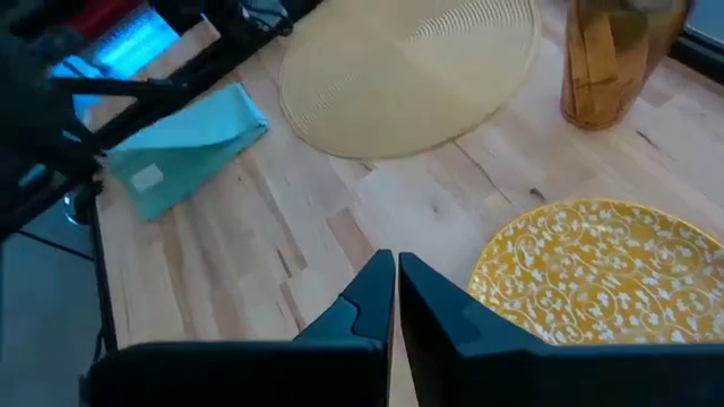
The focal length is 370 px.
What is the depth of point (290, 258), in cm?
43.6
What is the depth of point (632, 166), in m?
0.352
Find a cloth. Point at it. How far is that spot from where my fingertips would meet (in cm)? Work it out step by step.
Where the fingertips would meet: pixel (398, 267), depth ≈ 10.9 cm
Cloth: pixel (164, 162), depth ≈ 57.2 cm
Ahead = object depth - fingertip depth = 57.2 - 10.9 = 46.3 cm
Right of the fingertips ≈ -32.2 cm
Down from the fingertips ≈ -8.6 cm
Total distance = √(ahead² + right² + down²) = √(46.3² + (-32.2)² + (-8.6)²) = 57.0 cm
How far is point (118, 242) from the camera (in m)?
0.547
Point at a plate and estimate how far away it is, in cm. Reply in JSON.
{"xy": [600, 271], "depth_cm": 31.9}
